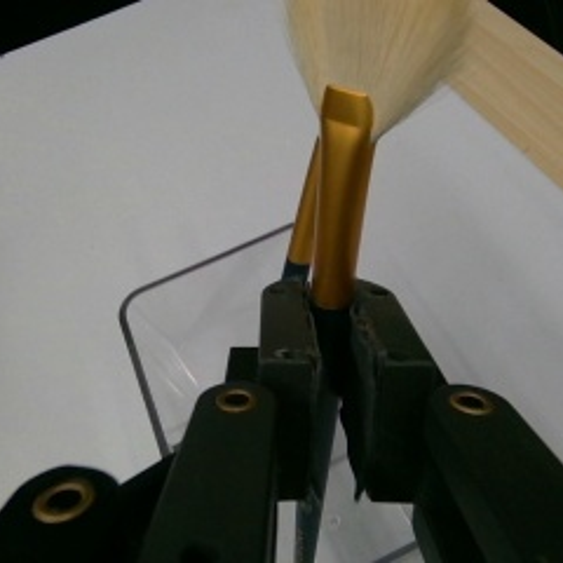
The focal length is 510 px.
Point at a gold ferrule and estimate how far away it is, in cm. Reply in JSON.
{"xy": [346, 144], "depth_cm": 8.1}
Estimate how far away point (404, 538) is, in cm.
18.8
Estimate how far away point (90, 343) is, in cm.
25.1
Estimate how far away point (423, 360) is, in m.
0.074
